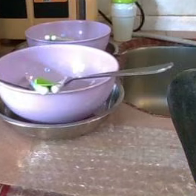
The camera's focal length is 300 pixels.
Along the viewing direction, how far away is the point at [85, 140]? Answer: That's 33 cm.
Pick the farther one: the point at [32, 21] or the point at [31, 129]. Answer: That's the point at [32, 21].
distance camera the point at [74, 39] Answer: It's about 53 cm away.
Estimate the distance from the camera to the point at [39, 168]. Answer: Depth: 29 cm.
